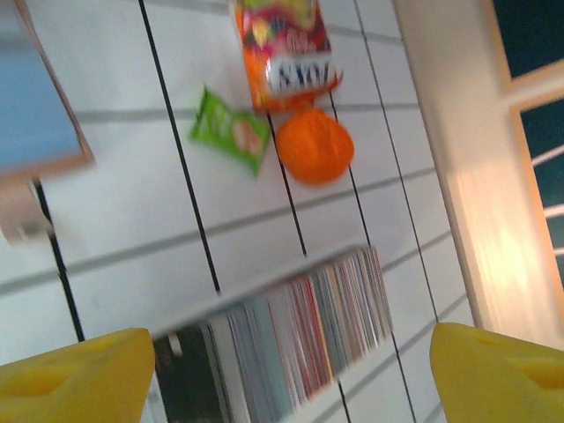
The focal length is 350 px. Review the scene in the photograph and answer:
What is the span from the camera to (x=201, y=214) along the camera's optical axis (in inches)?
11.14

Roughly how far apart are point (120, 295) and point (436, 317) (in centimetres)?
40.9

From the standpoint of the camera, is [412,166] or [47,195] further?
[412,166]

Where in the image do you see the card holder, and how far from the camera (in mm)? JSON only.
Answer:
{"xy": [36, 97], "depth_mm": 217}

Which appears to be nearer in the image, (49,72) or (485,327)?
(49,72)

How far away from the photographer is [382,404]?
38.2cm

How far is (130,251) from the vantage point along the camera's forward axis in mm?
246

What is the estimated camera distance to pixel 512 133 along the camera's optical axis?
0.479 meters

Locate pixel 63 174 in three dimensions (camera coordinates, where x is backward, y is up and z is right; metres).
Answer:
(-0.227, 0.027, -0.143)

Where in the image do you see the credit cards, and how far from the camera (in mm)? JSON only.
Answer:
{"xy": [299, 338], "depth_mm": 254}

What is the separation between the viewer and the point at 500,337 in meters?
0.078

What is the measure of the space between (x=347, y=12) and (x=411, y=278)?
353 millimetres

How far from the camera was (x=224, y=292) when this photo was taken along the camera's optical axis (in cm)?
28.5

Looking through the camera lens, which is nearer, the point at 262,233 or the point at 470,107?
the point at 262,233

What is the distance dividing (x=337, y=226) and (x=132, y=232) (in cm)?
21.3

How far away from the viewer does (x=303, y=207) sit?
0.352 meters

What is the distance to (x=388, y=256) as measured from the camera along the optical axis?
1.394ft

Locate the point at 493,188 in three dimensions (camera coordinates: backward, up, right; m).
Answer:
(-0.510, 0.040, 0.312)

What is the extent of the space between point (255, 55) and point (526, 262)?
473mm
